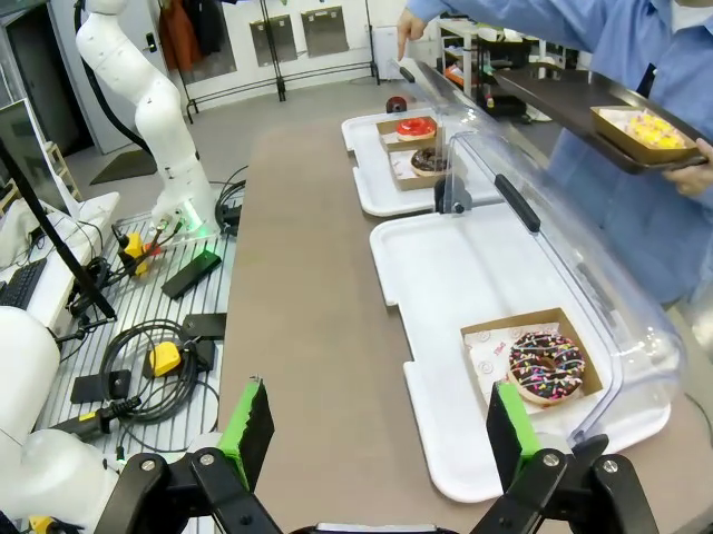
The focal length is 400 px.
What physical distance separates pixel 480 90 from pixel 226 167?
2.127 metres

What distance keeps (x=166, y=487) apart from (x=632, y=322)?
0.350 m

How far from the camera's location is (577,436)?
0.331 meters

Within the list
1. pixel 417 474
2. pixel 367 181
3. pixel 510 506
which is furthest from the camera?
pixel 367 181

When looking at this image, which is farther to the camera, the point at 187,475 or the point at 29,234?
the point at 29,234

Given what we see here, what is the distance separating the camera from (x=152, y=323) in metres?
0.806

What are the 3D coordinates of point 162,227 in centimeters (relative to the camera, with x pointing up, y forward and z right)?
(12.8, 96.7, -51.0)

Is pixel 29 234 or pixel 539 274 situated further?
pixel 29 234

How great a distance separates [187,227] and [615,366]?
0.995 meters

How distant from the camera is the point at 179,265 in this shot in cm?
93.5

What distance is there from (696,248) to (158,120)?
1049mm

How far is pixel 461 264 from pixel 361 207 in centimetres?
24.3

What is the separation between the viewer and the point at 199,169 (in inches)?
38.48

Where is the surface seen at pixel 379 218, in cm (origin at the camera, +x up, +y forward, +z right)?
(10.4, 72.3, 3.9)

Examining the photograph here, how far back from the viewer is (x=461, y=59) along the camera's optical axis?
300.6 centimetres

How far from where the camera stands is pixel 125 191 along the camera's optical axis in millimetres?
2917

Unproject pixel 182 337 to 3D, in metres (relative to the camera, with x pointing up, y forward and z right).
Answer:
(-0.120, 0.736, -0.344)

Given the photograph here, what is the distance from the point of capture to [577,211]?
406 millimetres

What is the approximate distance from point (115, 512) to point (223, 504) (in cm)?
2.7

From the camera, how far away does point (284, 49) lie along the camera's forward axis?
3.689m

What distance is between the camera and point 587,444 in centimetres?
32.4

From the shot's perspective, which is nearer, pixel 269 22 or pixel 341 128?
pixel 341 128

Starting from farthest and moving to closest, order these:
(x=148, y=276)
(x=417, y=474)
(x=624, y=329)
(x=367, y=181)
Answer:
(x=148, y=276)
(x=367, y=181)
(x=417, y=474)
(x=624, y=329)
